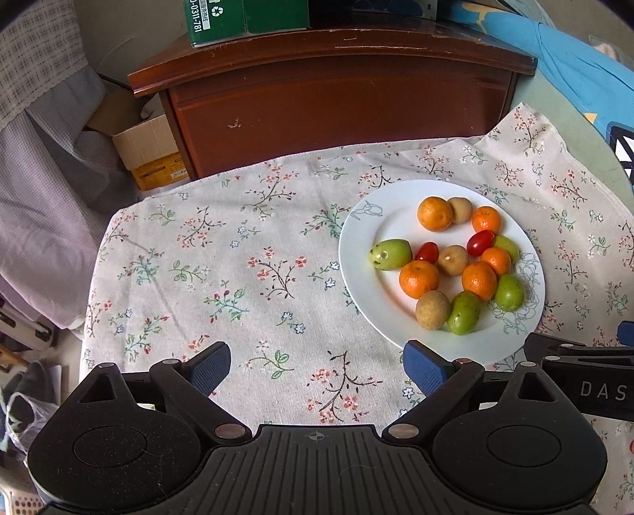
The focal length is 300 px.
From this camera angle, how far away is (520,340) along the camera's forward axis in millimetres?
198

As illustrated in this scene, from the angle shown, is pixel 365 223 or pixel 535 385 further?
pixel 365 223

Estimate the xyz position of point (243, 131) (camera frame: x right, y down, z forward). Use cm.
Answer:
(-8.4, -16.0, 29.9)

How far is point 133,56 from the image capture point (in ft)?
1.447

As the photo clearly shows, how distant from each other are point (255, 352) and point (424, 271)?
146 millimetres

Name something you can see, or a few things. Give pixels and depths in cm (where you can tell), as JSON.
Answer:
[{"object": "green box", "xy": [237, 20]}, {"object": "floral cloth", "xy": [237, 253], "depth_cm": 27.8}, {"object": "cardboard box", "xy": [150, 155], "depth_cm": 39.9}, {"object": "brown wooden cabinet", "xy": [337, 103], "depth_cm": 29.3}, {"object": "white plate", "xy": [365, 253], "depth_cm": 25.5}]

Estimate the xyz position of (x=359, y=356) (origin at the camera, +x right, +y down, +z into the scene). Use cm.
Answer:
(3.1, 6.3, 21.5)

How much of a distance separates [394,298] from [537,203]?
0.847ft

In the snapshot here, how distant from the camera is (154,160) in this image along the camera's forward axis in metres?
0.421

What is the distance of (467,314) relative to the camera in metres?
0.201

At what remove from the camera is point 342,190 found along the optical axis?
1.028ft

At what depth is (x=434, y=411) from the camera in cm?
6.9

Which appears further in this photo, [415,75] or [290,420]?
[415,75]

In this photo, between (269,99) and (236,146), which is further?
(236,146)

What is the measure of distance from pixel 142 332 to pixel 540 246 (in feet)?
1.384

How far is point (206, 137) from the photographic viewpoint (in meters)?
0.293

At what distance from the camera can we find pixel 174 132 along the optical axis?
28.3 cm

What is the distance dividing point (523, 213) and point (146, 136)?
544 millimetres
